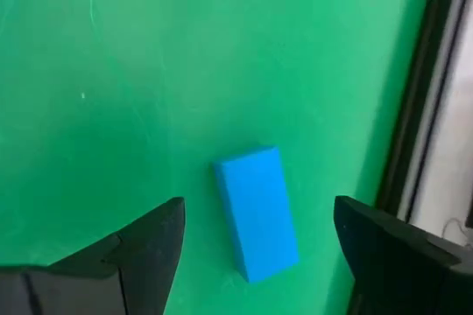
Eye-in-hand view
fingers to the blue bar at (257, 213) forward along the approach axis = 1.5 cm
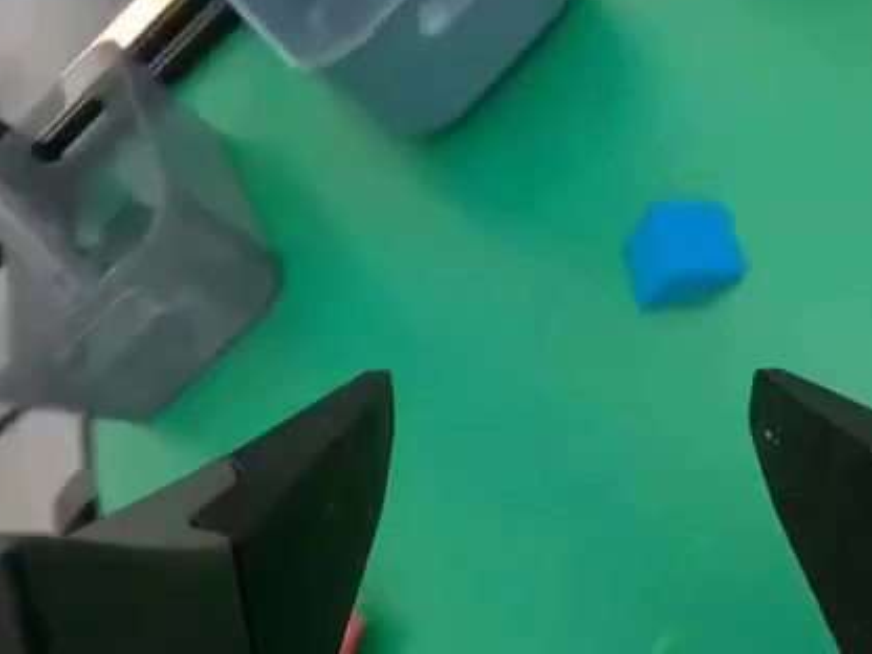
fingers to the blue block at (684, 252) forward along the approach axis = 12.6 cm
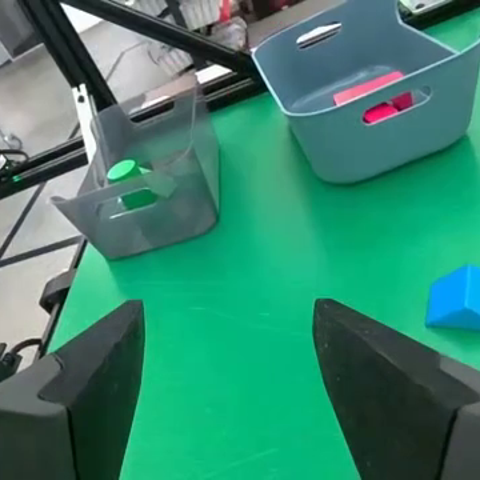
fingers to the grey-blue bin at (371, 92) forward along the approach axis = 20.7 cm
